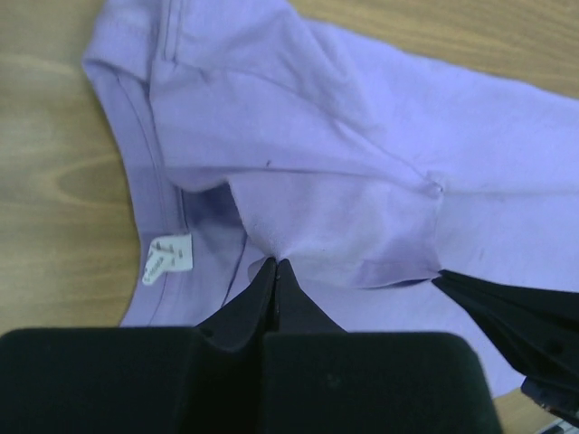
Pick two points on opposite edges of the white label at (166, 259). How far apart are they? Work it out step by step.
Physical size ≈ 2.5 cm
Endpoints: (146, 260), (192, 258)
Apparent size = sqrt((192 - 146)^2 + (260 - 258)^2) = 46 px
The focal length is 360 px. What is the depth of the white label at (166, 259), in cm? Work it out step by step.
Distance = focal length * physical size / apparent size = 360 * 2.5 / 46 = 19.6 cm
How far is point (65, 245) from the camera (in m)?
0.183
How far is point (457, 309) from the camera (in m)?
0.371
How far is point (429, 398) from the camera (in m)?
0.030
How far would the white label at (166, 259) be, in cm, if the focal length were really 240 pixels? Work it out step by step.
Distance = focal length * physical size / apparent size = 240 * 2.5 / 46 = 13.0 cm
